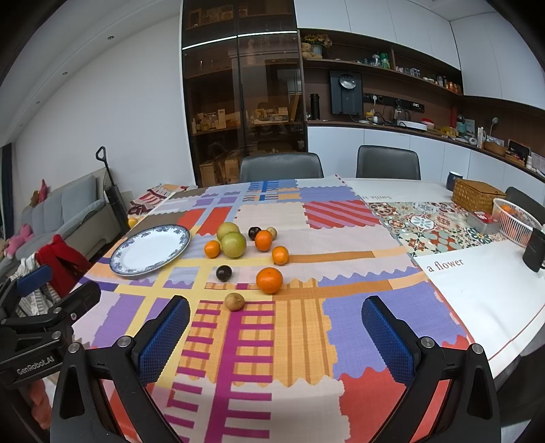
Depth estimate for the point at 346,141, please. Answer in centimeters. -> 122.2 cm
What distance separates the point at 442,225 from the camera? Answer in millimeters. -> 454 mm
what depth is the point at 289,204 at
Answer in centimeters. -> 62.0 cm
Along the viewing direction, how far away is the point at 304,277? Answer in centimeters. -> 34.2 cm
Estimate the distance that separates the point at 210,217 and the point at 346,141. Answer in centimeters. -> 107.3 cm
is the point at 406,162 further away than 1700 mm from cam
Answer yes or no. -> No
